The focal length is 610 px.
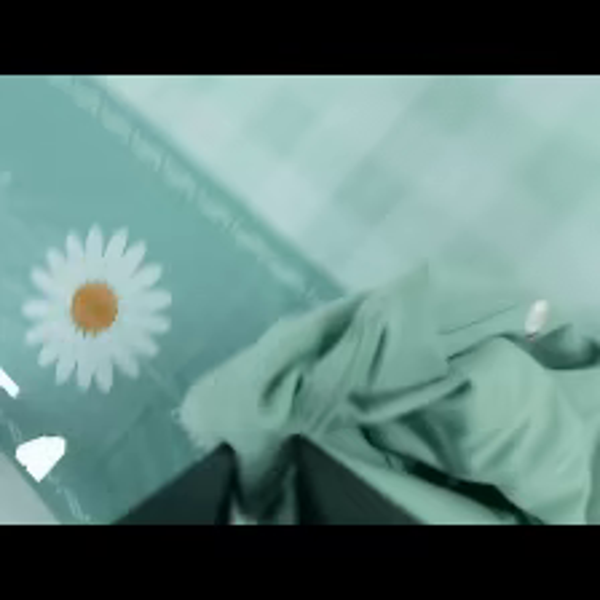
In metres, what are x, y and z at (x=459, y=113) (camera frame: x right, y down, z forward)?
(0.120, -0.132, 0.370)

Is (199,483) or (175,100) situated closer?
(199,483)

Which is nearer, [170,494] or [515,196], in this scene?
[170,494]

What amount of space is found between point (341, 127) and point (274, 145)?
44mm

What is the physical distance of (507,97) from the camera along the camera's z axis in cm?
36.3

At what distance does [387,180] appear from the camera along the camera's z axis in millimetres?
376

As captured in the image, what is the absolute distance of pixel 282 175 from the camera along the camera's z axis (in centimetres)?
39.2

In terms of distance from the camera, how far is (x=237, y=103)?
40.4 cm

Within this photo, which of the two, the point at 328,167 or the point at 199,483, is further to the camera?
the point at 328,167

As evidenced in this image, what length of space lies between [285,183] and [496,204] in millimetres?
128

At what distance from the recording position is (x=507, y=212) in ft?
1.162

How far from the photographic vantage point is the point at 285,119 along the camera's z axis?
1.289 feet

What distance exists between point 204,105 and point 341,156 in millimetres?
101

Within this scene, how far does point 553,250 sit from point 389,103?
0.134 m

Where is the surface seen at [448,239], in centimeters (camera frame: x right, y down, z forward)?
(11.1, -5.5, 36.2)

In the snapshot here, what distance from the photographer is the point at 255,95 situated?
1.303ft

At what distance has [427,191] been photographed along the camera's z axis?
37.0cm

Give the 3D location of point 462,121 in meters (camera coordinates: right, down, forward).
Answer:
(0.121, -0.127, 0.369)

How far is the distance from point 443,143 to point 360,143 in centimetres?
5.0

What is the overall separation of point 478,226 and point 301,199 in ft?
0.352

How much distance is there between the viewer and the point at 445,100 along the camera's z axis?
14.72 inches
